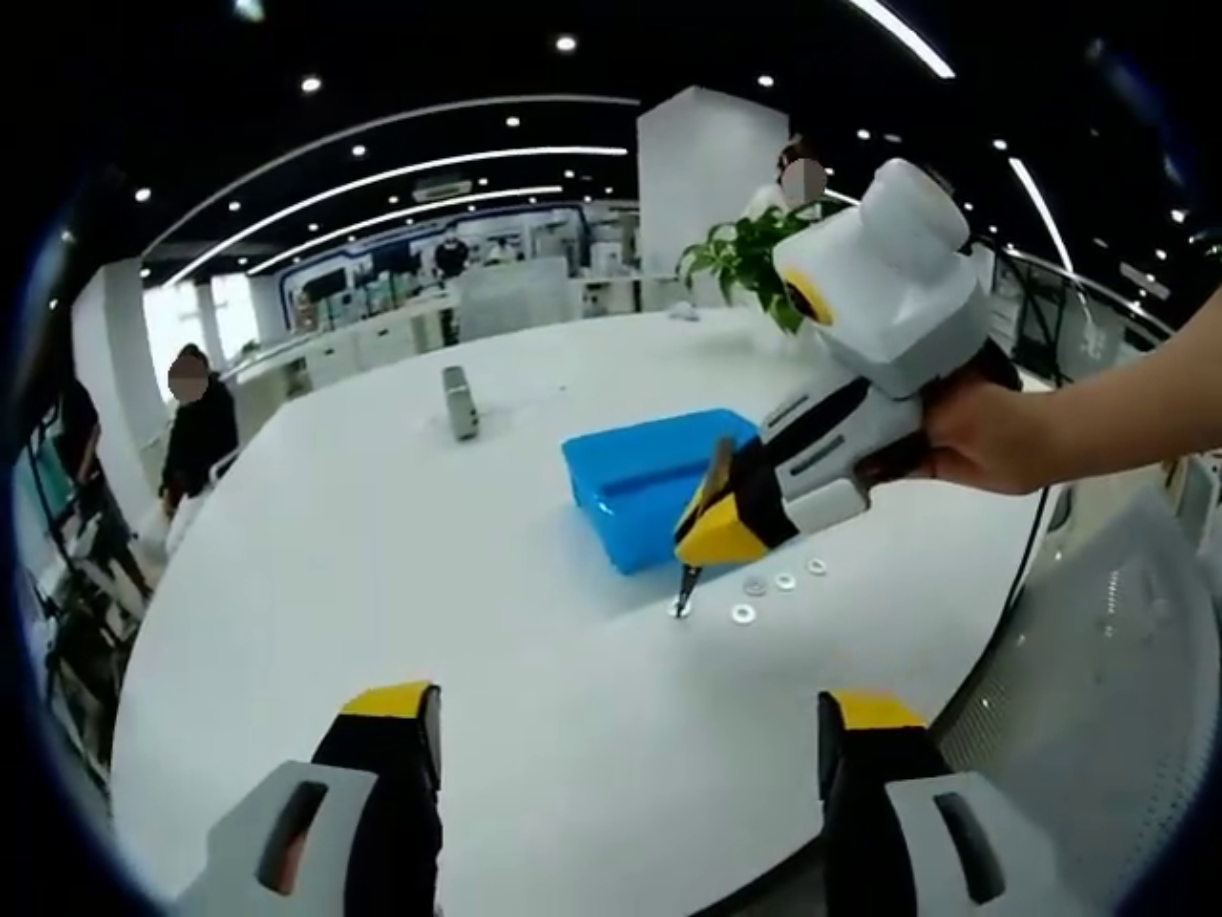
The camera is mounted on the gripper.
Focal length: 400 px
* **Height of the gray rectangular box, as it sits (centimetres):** 6.8
